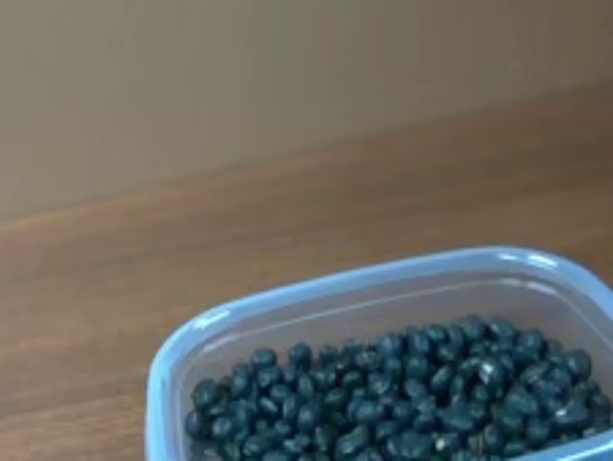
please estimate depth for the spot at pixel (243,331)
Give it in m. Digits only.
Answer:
0.338
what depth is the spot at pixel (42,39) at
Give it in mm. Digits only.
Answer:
562
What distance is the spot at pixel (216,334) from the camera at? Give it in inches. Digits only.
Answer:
13.1
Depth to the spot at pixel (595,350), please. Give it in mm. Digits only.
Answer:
321
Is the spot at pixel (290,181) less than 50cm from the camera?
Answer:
No
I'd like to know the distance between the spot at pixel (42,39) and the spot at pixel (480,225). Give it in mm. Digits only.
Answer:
299
